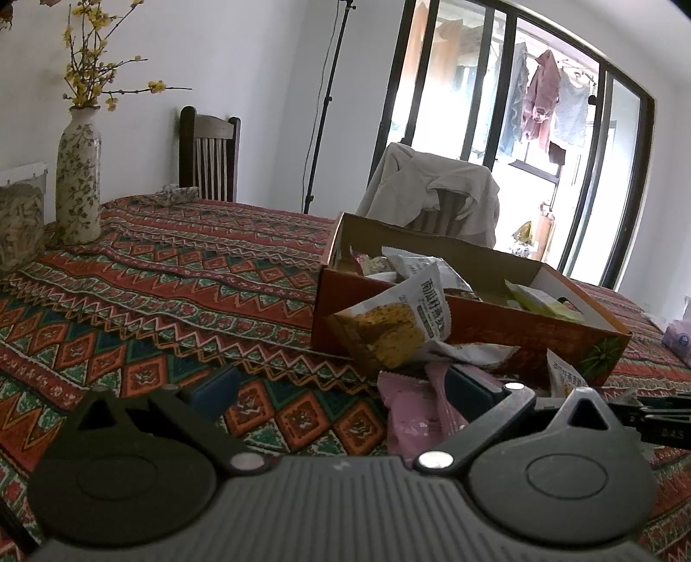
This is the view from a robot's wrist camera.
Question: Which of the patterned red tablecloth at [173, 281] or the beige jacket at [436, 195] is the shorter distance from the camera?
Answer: The patterned red tablecloth

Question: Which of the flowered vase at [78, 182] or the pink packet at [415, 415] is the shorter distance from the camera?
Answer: The pink packet

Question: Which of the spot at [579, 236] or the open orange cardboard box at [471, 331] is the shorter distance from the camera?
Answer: The open orange cardboard box at [471, 331]

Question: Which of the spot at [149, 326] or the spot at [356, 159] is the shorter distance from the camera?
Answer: The spot at [149, 326]

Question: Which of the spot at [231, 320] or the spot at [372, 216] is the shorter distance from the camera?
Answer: The spot at [231, 320]

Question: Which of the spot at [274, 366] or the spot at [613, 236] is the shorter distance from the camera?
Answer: The spot at [274, 366]

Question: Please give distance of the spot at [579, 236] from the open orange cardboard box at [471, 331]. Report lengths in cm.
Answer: Around 258 cm

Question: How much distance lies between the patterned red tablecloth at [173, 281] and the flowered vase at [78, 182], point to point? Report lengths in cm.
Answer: Around 22 cm

